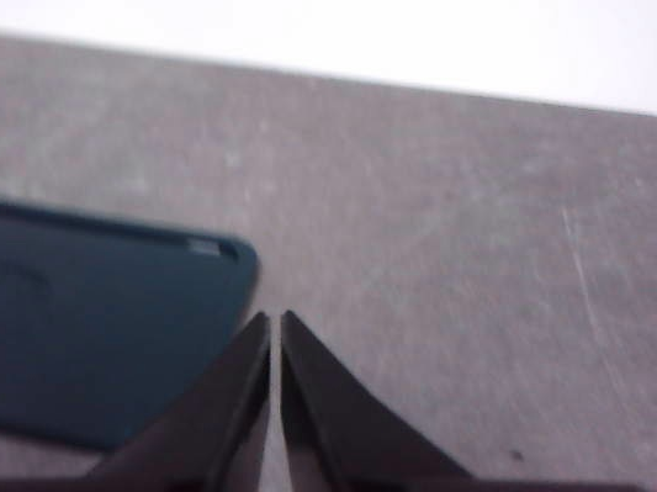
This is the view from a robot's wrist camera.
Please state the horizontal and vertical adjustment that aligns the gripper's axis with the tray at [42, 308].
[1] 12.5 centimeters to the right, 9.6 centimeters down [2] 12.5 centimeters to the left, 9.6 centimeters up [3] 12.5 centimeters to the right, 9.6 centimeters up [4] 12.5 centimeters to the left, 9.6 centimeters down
4
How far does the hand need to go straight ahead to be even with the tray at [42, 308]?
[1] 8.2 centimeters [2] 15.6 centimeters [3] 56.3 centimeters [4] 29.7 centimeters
2
